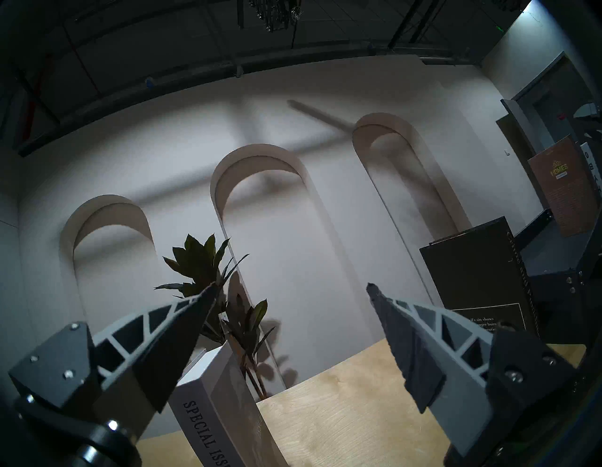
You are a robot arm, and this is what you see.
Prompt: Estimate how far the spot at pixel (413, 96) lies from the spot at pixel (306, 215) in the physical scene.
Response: 6.0 ft.

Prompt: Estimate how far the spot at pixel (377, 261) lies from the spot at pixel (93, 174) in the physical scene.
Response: 7.8 ft.

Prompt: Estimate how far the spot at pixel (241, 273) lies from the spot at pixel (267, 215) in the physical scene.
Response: 1.7 ft.

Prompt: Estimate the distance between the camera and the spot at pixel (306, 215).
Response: 6.5 ft.

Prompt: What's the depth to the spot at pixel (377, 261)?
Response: 5.7 ft.

